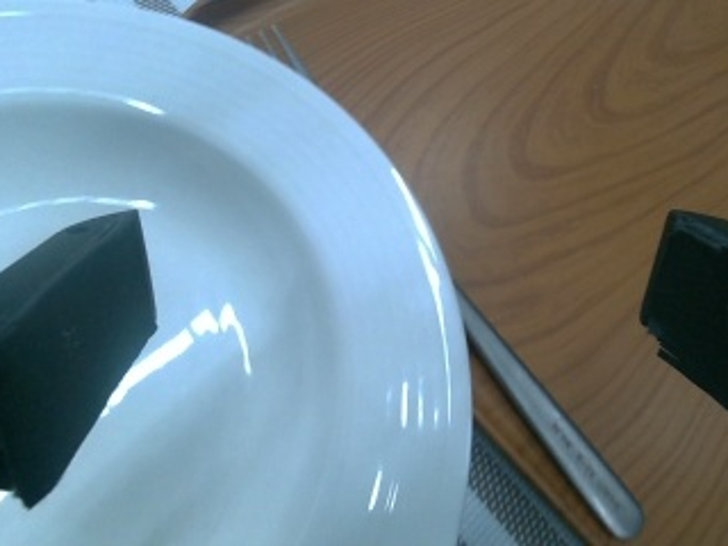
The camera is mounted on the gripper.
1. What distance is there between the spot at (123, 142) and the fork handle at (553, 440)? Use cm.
15.5
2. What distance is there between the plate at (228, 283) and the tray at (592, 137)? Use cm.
14.8
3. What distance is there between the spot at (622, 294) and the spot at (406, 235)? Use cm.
8.8
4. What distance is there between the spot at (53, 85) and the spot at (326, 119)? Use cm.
7.8
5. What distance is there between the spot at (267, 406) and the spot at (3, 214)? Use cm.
9.5
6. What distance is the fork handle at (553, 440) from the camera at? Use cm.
14.6
